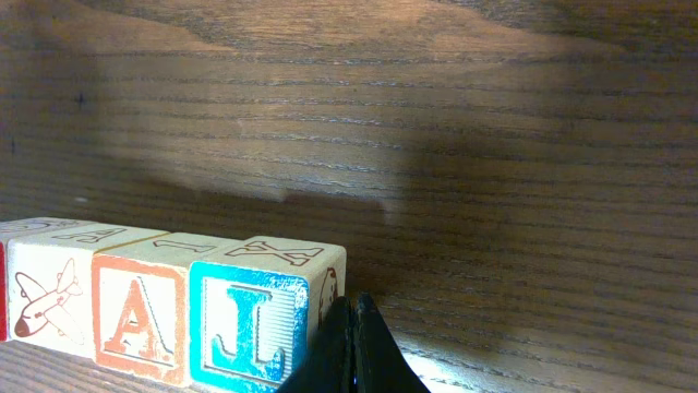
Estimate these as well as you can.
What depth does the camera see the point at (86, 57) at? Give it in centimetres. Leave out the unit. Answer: 12.2
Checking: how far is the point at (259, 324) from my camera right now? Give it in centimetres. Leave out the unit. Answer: 7.6
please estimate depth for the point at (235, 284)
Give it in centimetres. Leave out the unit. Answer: 7.7
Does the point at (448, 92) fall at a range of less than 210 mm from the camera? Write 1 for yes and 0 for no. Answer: 1
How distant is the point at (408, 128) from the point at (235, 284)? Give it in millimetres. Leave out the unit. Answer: 58
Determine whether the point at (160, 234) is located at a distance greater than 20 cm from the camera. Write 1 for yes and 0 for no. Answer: 0
